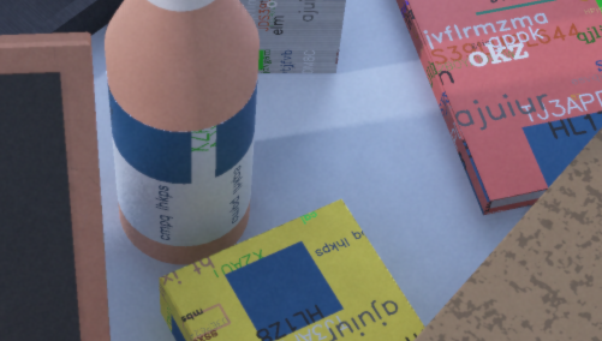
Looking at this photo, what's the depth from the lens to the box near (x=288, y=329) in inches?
20.7
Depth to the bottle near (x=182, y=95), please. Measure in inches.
18.8
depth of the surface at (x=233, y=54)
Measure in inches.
18.9
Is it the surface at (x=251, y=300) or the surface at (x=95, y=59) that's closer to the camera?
surface at (x=251, y=300)
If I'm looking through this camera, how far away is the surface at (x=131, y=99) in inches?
19.2
